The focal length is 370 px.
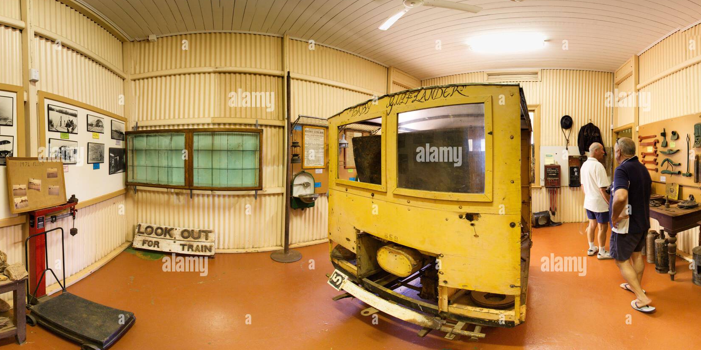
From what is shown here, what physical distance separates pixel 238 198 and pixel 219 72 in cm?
225

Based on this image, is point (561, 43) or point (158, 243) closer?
point (561, 43)

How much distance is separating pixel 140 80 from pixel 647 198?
8289 millimetres

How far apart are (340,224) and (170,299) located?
2.23 metres

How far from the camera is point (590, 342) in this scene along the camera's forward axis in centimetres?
302

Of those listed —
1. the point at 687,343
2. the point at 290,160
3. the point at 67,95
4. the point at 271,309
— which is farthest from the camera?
the point at 290,160

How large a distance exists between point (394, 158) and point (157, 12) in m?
4.81

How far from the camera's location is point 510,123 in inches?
107

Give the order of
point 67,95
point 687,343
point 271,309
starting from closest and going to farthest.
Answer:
point 687,343 < point 271,309 < point 67,95

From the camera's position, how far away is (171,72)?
7394 mm

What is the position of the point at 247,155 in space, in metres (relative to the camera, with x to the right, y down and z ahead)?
(-1.60, -0.38, 7.21)

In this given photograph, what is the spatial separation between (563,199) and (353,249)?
634 cm

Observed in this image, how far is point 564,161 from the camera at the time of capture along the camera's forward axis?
25.8 ft

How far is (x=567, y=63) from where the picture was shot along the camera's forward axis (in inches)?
285

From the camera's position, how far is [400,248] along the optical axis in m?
3.75

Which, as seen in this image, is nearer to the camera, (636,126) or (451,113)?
(451,113)

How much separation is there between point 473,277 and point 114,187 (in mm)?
6503

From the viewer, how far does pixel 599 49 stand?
6.19m

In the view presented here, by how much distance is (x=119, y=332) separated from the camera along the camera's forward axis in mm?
4238

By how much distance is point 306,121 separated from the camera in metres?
7.25

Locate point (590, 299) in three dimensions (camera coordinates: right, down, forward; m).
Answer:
(2.87, 1.48, 3.82)

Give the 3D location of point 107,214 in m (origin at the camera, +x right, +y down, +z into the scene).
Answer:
(-3.65, 0.59, 7.24)

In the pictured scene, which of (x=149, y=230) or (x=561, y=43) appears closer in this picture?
(x=561, y=43)
